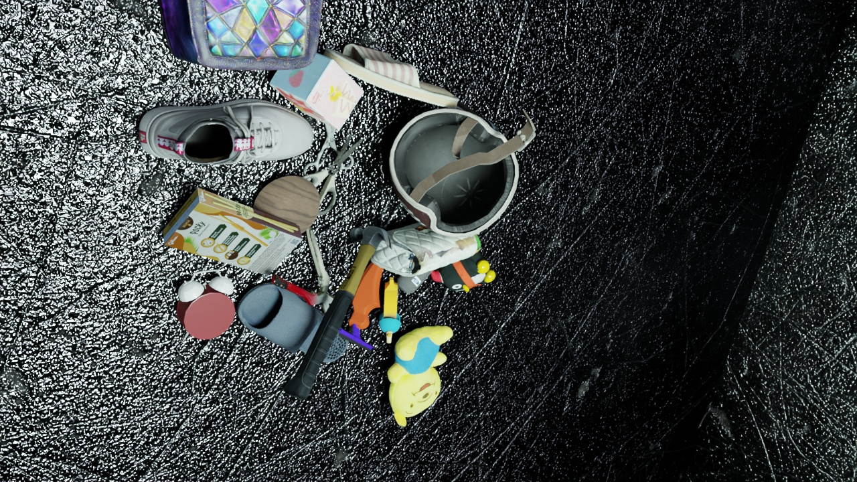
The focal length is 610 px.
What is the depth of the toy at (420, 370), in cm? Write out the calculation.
Opposite edges: (427, 325), (404, 426)
Physical span across the line of sight ≈ 22.8 cm
Apparent span = √((427 - 404)² + (426 - 325)²) = 104 px
Depth = focal length · physical span / apparent span = 610 · 22.8 / 104 = 133.7 cm
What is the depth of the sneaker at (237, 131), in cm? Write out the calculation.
Opposite edges: (139, 141), (310, 124)
Physical span across the line of sight ≈ 25.5 cm
Apparent span = √((310 - 139)² + (141 - 124)²) = 172 px
Depth = focal length · physical span / apparent span = 610 · 25.5 / 172 = 90.4 cm
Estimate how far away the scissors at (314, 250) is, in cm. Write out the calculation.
Opposite edges: (313, 230), (272, 283)
Physical span across the line of sight ≈ 11.9 cm
Apparent span = √((313 - 272)² + (283 - 230)²) = 67 px
Depth = focal length · physical span / apparent span = 610 · 11.9 / 67 = 108.3 cm
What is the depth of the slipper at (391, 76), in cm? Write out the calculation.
Opposite edges: (326, 49), (456, 106)
Physical span across the line of sight ≈ 24.2 cm
Apparent span = √((456 - 326)² + (106 - 49)²) = 142 px
Depth = focal length · physical span / apparent span = 610 · 24.2 / 142 = 104.0 cm
